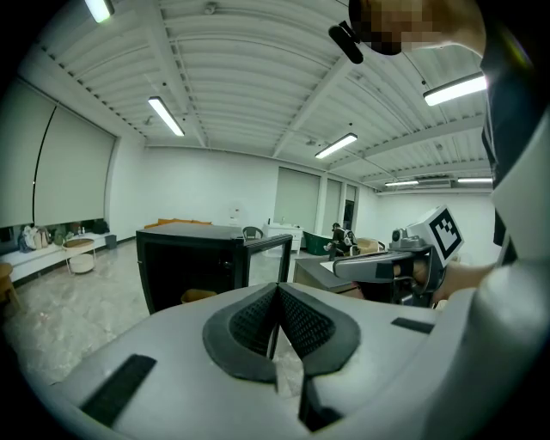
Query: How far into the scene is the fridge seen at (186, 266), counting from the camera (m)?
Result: about 0.45 m
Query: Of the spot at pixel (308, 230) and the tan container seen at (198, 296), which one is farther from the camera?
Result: the spot at pixel (308, 230)
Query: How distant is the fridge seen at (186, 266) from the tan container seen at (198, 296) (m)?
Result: about 0.16 m
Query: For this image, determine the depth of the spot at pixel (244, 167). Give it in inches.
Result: about 133 in
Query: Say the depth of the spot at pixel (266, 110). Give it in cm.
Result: about 188 cm
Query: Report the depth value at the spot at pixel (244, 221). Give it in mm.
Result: about 3450 mm
